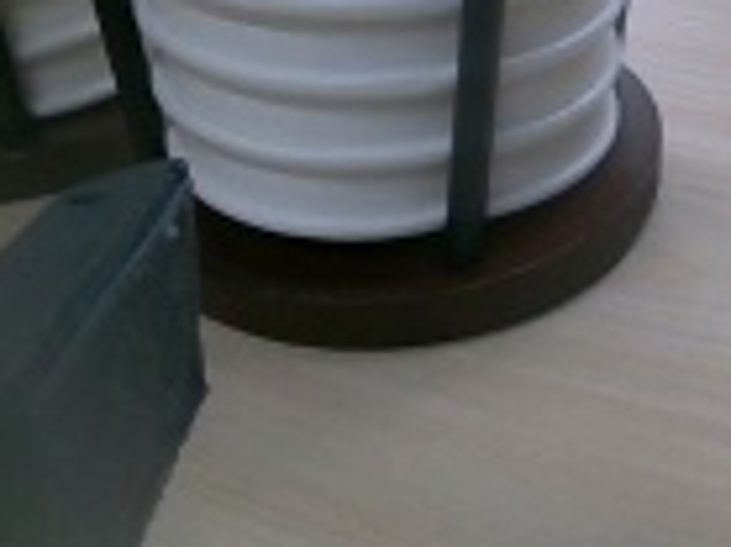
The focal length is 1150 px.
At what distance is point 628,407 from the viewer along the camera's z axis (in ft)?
0.590

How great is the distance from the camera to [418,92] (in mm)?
173

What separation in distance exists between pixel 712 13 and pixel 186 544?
0.635 ft

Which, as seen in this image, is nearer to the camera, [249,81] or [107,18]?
[249,81]

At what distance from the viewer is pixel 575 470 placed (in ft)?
0.562

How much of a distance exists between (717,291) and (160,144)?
0.105 metres

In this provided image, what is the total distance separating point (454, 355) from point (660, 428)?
0.119 ft

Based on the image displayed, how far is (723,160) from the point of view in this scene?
23.1 cm

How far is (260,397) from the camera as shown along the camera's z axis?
7.51 inches

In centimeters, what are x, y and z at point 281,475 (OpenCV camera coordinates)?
(-1.2, 3.0, 17.7)

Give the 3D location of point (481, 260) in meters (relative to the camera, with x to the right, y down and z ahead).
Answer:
(0.020, -0.002, 0.192)

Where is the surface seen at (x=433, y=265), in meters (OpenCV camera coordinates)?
(0.012, -0.002, 0.193)

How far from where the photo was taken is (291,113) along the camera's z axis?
0.180 metres

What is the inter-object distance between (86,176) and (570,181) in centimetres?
10.4

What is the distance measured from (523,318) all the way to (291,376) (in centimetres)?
4.0

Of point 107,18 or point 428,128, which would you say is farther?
point 107,18

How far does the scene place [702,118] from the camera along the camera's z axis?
24.4cm

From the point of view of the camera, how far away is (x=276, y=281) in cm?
19.5

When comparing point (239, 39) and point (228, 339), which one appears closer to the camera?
point (239, 39)

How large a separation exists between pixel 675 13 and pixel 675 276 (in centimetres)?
10.9

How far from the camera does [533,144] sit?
188mm
